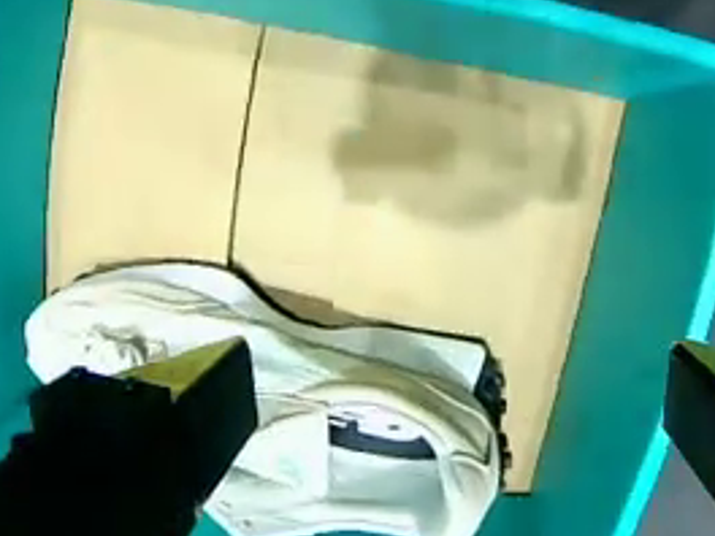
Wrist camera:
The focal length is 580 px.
Checking: how far is the point at (334, 169) from my camera right now?
A. 32.7 centimetres
B. 18.5 centimetres
C. 101.6 centimetres
D. 57.6 centimetres
Answer: A. 32.7 centimetres
What's the z-distance of the point at (82, 185) from the camera?
A. 61.6 centimetres
B. 35.5 centimetres
C. 107.1 centimetres
Answer: B. 35.5 centimetres
What's the camera's distance to the point at (218, 31)?
A. 14.3 centimetres
B. 31.3 centimetres
Answer: B. 31.3 centimetres
